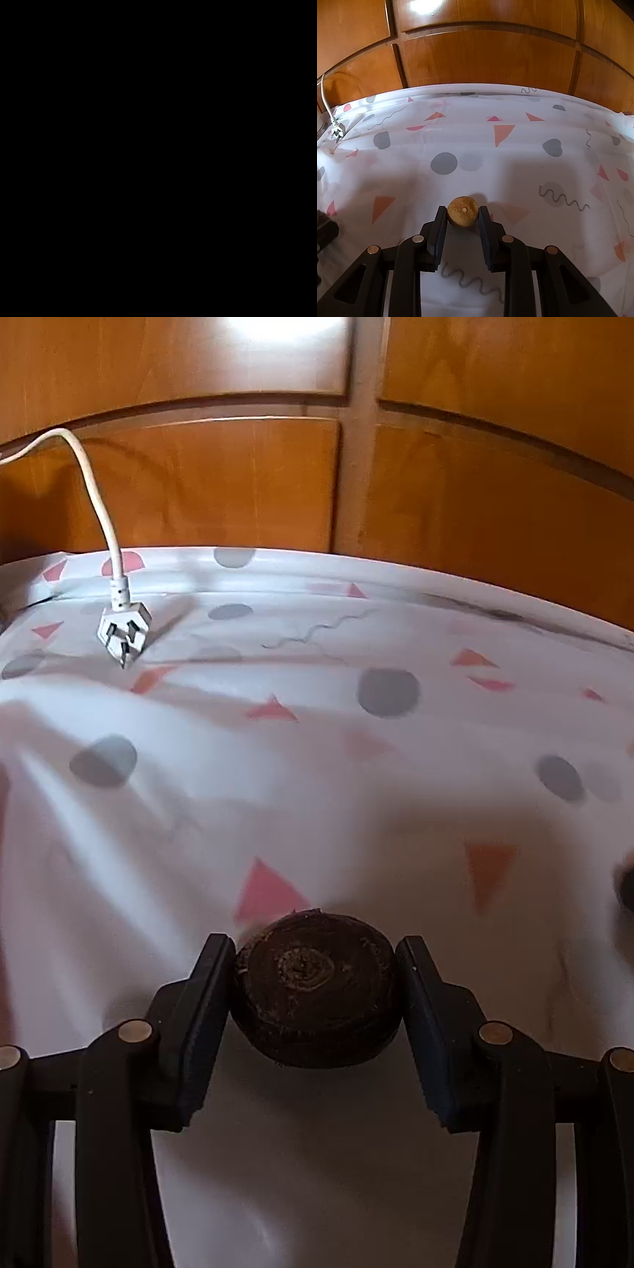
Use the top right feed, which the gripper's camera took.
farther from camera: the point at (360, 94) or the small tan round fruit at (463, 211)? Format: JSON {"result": "point at (360, 94)"}
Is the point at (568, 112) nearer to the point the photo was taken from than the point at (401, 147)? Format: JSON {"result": false}
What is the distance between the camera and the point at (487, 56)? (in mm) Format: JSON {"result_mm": 248}
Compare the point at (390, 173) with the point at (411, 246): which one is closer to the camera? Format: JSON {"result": "point at (411, 246)"}
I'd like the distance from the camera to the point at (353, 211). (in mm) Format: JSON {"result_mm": 117}
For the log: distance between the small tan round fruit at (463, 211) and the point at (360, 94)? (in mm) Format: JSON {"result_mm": 408}
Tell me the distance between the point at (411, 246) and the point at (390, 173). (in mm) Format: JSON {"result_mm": 117}
